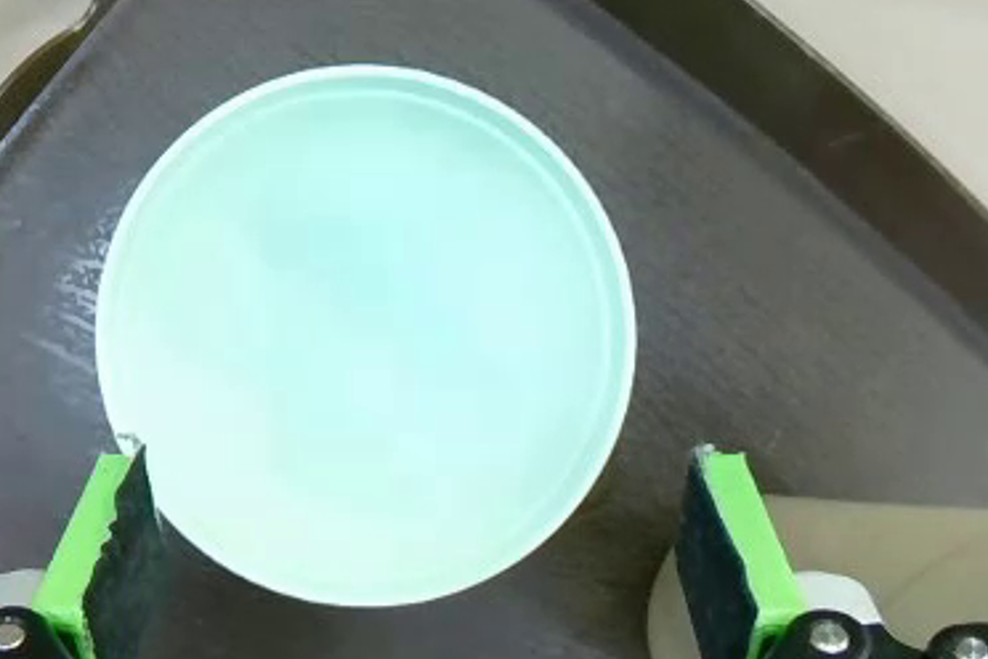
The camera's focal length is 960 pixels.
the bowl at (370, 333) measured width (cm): 11.3
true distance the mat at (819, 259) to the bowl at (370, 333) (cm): 13.8
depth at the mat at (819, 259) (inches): 10.4
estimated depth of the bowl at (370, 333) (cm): 21.5
